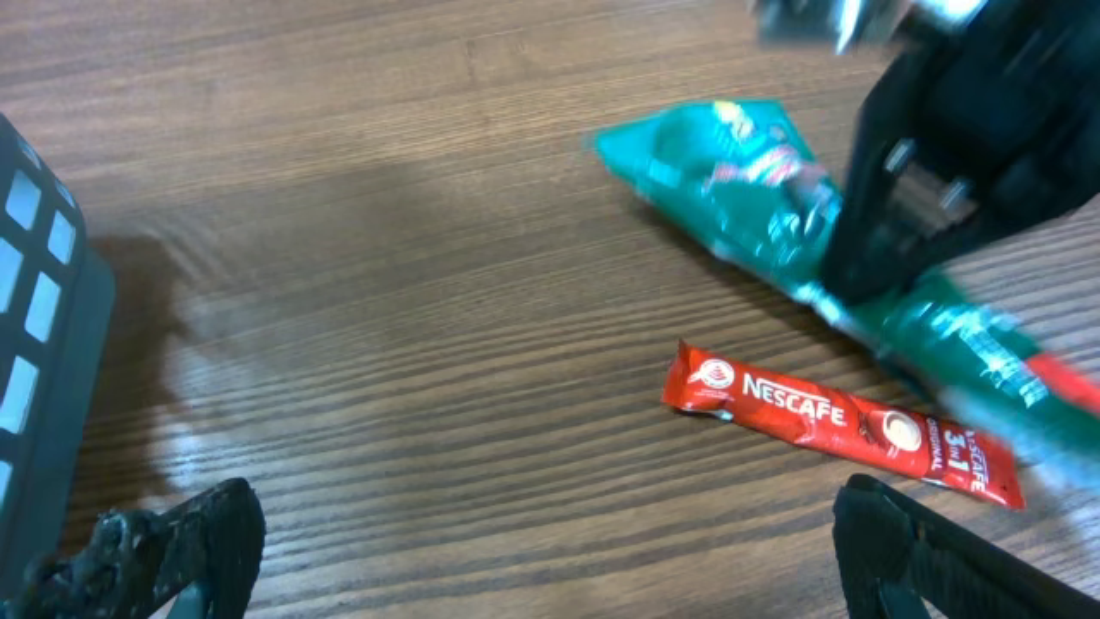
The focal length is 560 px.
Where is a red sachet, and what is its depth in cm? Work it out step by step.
Pixel: (831, 422)
Edge pixels: (669, 373), (1015, 475)
Span in pixels = √((1015 − 669)² + (475 − 373)²) = 361 px
True span ≈ 15.4 cm
Depth = focal length × true span / span in pixels = 560 × 15.4 / 361 = 23.9 cm
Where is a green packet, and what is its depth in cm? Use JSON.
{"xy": [712, 160], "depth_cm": 27.7}
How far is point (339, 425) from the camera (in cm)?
24.5
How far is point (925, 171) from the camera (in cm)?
18.8
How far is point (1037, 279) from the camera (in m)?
0.29
